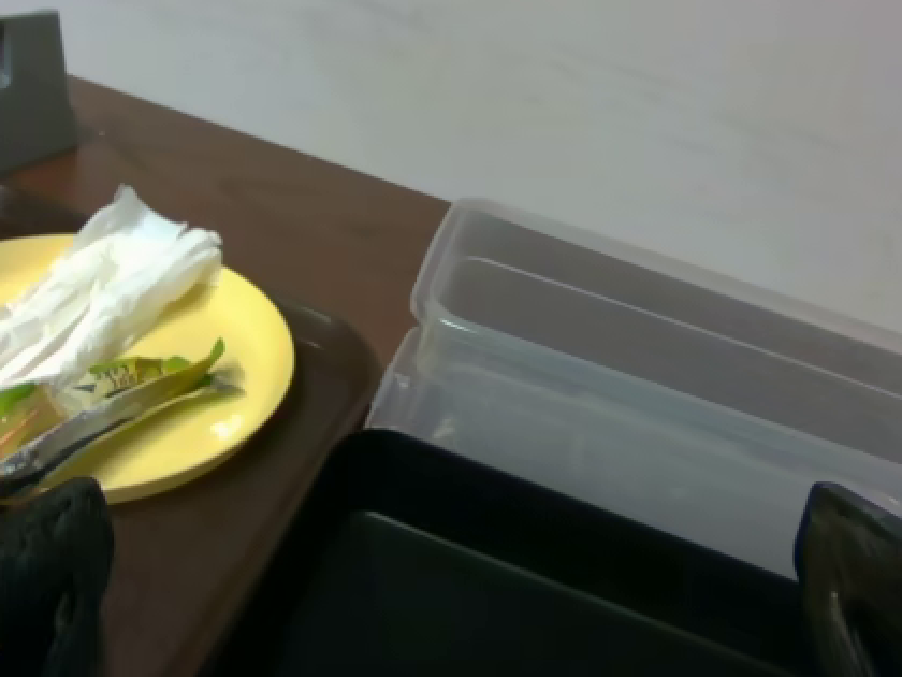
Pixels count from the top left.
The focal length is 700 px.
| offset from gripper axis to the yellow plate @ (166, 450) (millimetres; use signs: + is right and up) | [-122, -119] |
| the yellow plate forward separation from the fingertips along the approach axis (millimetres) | 173 |
